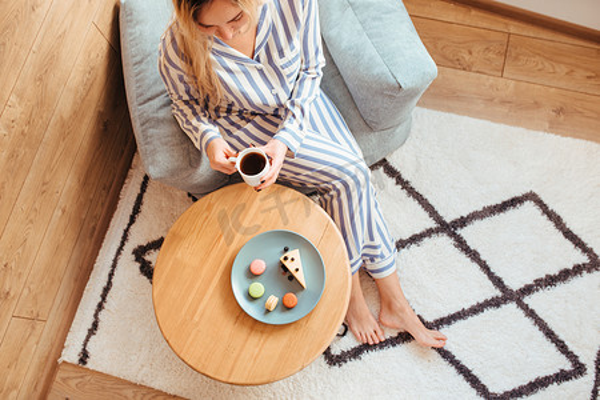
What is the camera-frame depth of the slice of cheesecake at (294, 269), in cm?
138.0
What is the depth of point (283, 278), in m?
1.40
